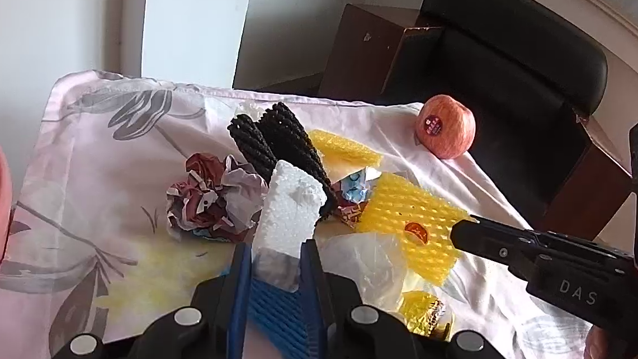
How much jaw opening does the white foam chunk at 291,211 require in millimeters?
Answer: About 24 mm.
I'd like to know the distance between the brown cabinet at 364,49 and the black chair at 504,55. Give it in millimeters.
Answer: About 609 mm.
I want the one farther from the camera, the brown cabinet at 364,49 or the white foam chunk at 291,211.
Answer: The brown cabinet.
